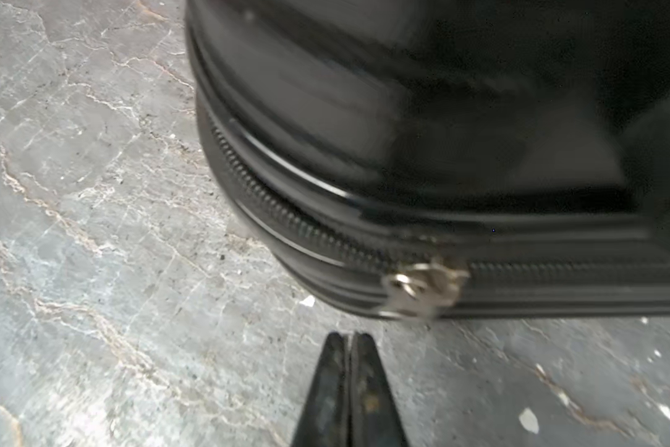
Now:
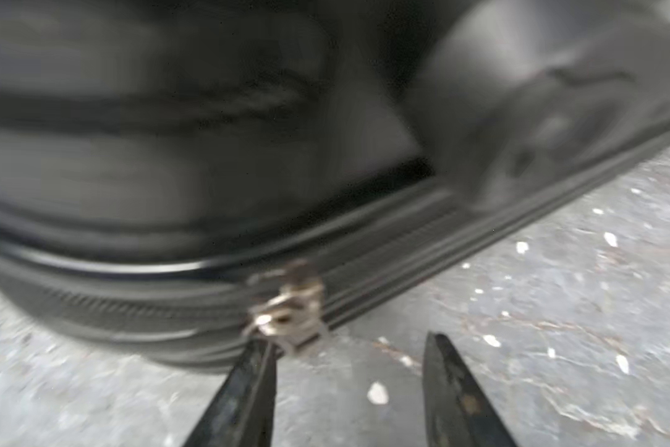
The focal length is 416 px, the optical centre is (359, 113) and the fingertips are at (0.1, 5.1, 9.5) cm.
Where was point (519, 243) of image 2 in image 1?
out of view
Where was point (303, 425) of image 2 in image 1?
[450, 421]
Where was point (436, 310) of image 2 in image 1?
[603, 356]
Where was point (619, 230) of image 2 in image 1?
out of view
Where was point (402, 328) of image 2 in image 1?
[563, 363]
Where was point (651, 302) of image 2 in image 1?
out of view
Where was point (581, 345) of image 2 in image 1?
out of view
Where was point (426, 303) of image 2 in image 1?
[592, 346]
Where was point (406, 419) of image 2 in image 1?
out of view
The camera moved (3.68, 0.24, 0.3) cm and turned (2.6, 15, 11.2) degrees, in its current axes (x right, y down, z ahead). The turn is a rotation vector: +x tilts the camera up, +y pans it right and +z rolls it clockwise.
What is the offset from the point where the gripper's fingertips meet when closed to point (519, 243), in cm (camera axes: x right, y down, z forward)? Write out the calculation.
Match in image 1: out of view, so can't triangulate
Depth by eye ≈ 21.4 cm
Right of the camera ≈ 8.3 cm
Down from the camera ≈ 6.2 cm
From the fingertips = (right, down, depth) - fingertips = (8.3, 6.2, 21.4) - (0.1, 5.1, 9.5) = (8.2, 1.1, 11.9) cm
If I closed now, would that point be between the fingertips? no
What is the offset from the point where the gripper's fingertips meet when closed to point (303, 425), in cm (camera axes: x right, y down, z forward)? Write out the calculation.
Match in image 1: (450, 421)
Lens distortion: small
Corrected for the turn = (450, 421) rotated by (-2.6, -15, -11.2) degrees = (401, 425)
Disparity in x = 401 - 303 = 98 px
Pixels from centre = 401 - 359 = 42 px
Depth = (focal length * move right - pixels from centre * move ahead) / disparity = (416 * 3.68 - 42 * 0.3) / 98 = (1530.88 - 12.6) / 98 = 1518.28 / 98 = 15.5 cm
Right of the camera ≈ -2.1 cm
Down from the camera ≈ 10.8 cm
From the fingertips = (right, down, depth) - fingertips = (-2.1, 10.8, 15.5) - (0.1, 5.1, 9.5) = (-2.2, 5.7, 6.0) cm
If I closed now, would that point be between the fingertips? no
